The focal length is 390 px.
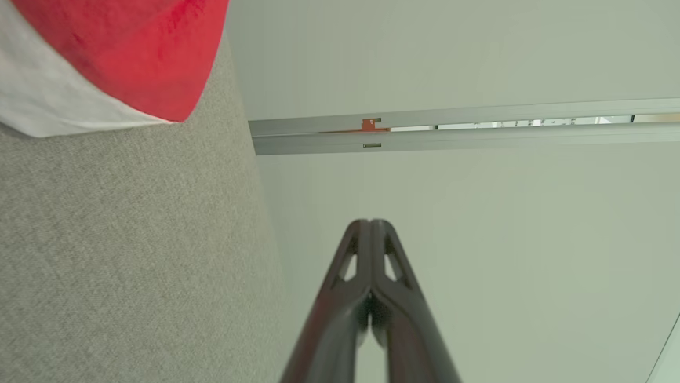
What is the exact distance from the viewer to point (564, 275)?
2.682ft

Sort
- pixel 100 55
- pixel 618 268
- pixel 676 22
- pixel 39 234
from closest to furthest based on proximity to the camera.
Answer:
1. pixel 100 55
2. pixel 39 234
3. pixel 676 22
4. pixel 618 268

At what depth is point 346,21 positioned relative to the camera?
2.127ft

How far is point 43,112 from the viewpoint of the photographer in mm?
147

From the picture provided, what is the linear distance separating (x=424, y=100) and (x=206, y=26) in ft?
1.812

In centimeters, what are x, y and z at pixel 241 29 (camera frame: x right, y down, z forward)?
(-16.7, -27.6, 67.1)

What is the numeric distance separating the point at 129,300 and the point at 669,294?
1070mm

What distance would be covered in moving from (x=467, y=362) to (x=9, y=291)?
104.1cm

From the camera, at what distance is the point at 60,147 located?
0.573 ft

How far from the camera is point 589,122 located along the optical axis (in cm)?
67.1

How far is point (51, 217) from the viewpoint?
0.168 m

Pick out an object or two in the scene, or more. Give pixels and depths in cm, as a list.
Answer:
- garment (91, 27): 13.2 cm

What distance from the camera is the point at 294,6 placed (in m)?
0.646

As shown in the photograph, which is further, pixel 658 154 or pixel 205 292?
pixel 658 154

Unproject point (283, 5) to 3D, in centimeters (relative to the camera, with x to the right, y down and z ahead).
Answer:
(-9.1, -30.6, 64.6)

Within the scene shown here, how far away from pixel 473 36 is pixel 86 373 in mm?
665

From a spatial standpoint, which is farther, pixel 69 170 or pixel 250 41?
pixel 250 41

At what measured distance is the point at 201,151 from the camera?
0.297 m
